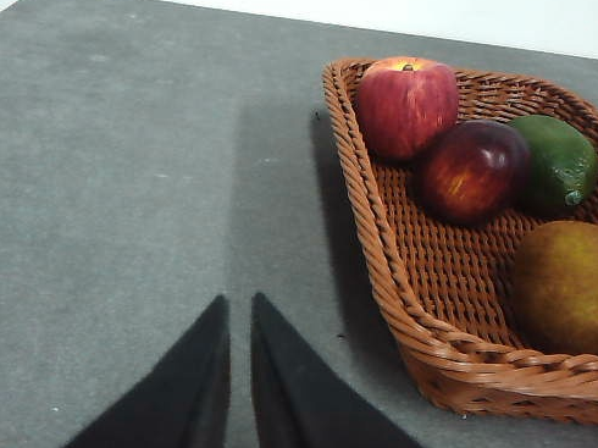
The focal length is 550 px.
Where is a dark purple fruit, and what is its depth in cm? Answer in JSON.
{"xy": [474, 170], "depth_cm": 31.7}
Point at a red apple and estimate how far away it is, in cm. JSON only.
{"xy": [407, 106], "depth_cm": 36.1}
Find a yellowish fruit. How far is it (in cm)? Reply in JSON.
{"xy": [570, 287], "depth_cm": 24.6}
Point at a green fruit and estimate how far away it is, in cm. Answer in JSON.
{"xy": [559, 160], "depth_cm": 33.7}
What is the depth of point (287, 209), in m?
0.35
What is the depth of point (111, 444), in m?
0.07
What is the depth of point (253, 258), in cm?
31.1
